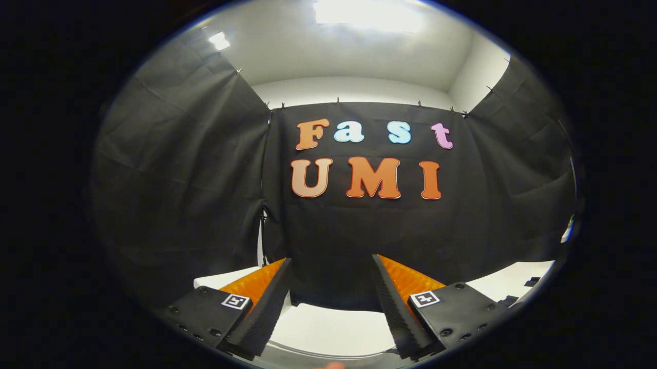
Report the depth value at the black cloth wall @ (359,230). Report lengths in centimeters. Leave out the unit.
116.9
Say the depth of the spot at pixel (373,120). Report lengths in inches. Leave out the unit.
51.7
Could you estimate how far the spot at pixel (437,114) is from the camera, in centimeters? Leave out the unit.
125.7
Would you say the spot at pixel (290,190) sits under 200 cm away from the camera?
Yes
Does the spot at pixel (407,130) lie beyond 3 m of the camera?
No
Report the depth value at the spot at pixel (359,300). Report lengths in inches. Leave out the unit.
41.3
